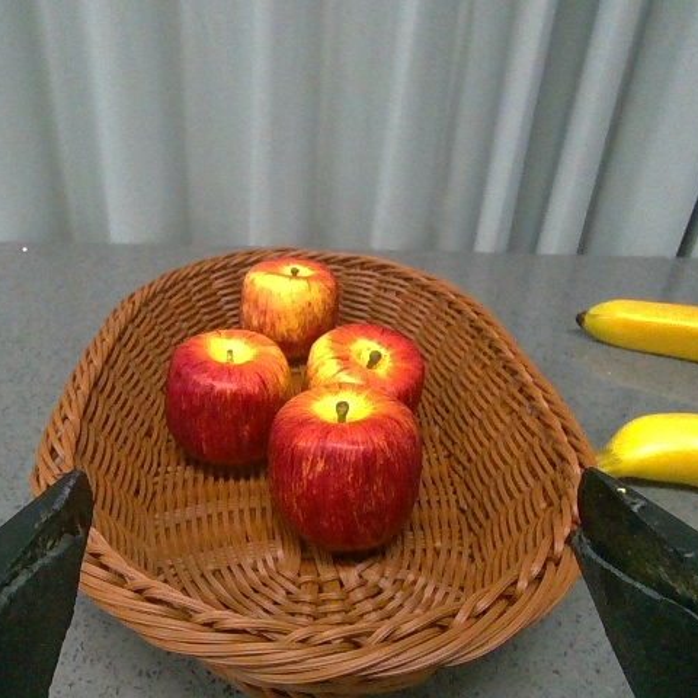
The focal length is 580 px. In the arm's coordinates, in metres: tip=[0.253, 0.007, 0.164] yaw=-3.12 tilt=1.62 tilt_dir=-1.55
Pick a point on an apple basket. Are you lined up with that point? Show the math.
Apple basket: pixel (194, 563)
Spot straight below the gripper: below the picture
Gap right in the picture ≈ -0.041 m
Gap up in the picture ≈ 0.108 m
Picture right, in the arm's axes = (cos(yaw), sin(yaw)) = (cos(-3.12), sin(-3.12)) = (-1.000, -0.022)
Picture up, in the arm's axes = (-sin(yaw), cos(yaw)) = (0.022, -1.000)
Move = gap right * picture right + gap up * picture up = -0.041 * (-1.000, -0.022) + 0.108 * (0.022, -1.000) = (0.043, -0.107) m
Target = tip + move = (0.253, 0.007) + (0.043, -0.107) = (0.296, -0.100) m
Length of the move = sqrt(0.043^2 + (-0.107)^2) = 0.115 m
Lined up (within 0.02 m)? 0.115 >= 0.02, so no
